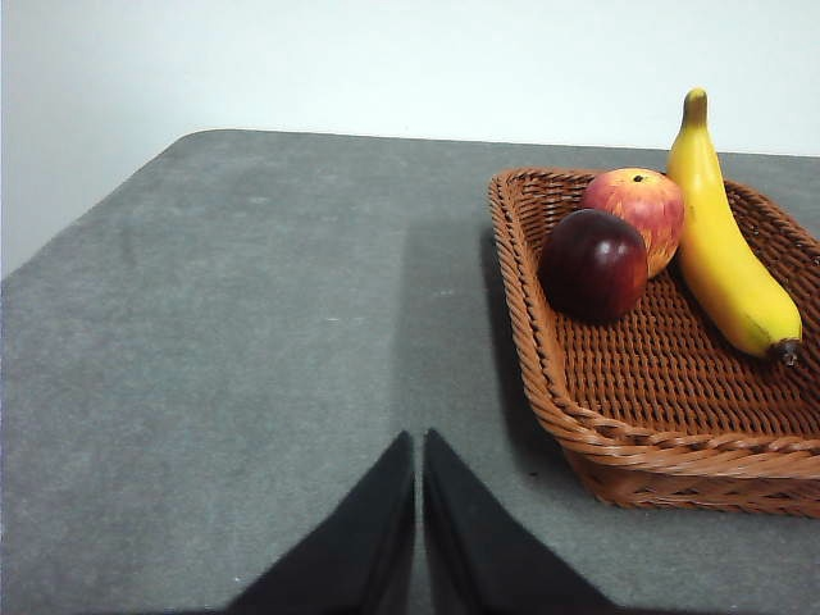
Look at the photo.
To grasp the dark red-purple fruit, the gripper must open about 6.2 centimetres.
